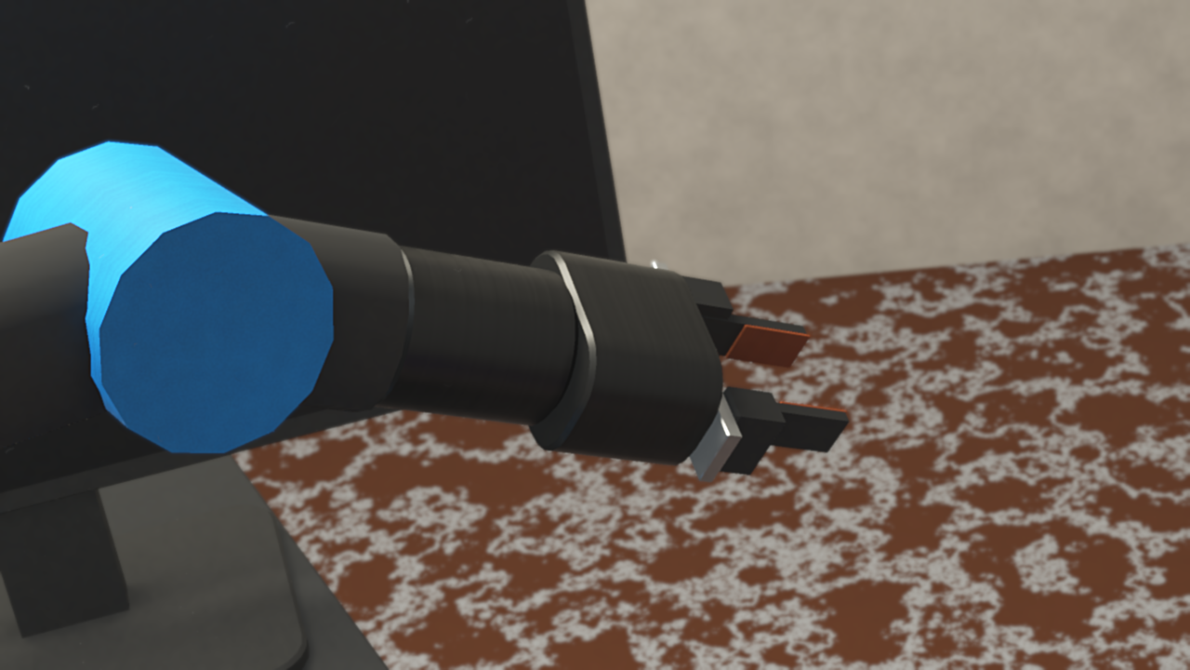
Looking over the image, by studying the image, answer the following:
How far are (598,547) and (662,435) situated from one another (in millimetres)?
1940

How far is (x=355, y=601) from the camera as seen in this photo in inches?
104.74

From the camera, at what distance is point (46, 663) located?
1114mm

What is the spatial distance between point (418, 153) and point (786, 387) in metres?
1.92

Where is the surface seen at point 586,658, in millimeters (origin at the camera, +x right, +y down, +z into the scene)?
(-10, 357, 2489)

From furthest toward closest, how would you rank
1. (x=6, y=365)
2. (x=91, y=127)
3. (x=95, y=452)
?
(x=95, y=452), (x=91, y=127), (x=6, y=365)

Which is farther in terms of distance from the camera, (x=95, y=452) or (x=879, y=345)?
(x=879, y=345)

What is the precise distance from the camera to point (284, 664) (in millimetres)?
1083

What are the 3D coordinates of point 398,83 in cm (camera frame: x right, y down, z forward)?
(-9.2, -11.8, 105.5)

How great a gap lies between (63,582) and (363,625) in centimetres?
149.8

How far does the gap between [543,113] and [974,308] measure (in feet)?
6.78

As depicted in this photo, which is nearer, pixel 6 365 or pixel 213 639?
pixel 6 365

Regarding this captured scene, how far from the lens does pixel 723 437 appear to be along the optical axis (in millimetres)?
755

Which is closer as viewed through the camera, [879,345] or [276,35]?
[276,35]

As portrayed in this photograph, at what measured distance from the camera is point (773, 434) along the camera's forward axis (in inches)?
30.39

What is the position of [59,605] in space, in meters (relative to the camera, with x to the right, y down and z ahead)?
(-0.270, 0.136, 1.135)

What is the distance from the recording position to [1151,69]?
3.03 metres

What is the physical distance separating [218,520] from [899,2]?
1985 mm

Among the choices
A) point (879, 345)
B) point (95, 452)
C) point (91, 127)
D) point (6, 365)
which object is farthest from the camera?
point (879, 345)

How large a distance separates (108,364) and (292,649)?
0.47 meters

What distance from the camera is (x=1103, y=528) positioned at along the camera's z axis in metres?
2.56

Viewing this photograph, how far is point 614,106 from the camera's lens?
312.8 centimetres

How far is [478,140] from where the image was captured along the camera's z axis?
107.7 centimetres
